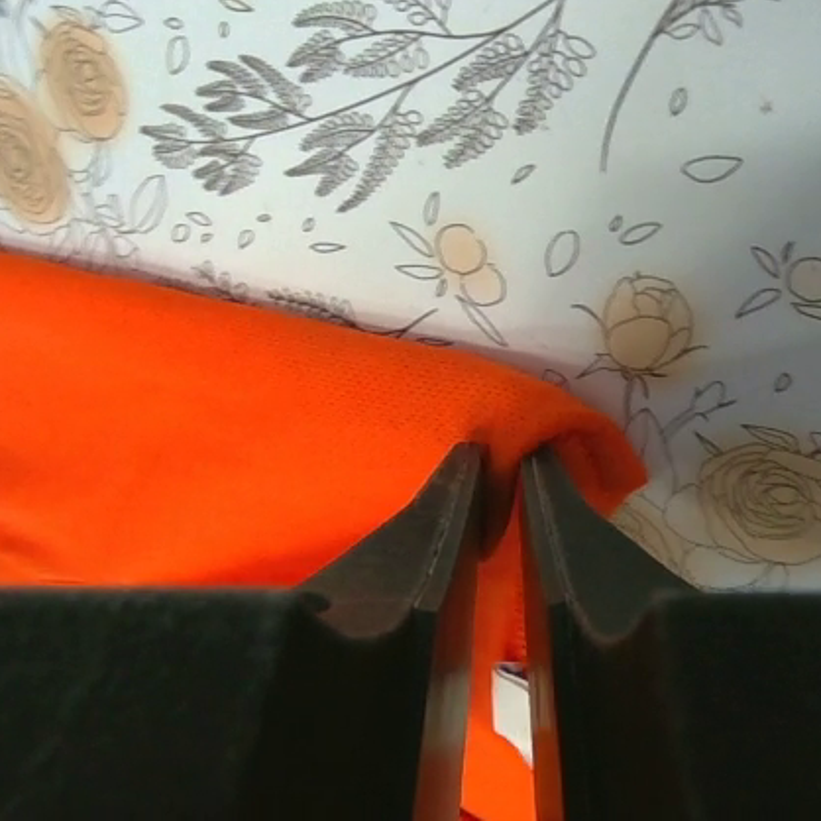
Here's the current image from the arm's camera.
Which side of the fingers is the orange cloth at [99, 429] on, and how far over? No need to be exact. 11 cm left
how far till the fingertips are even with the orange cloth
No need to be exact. Approximately 4 cm
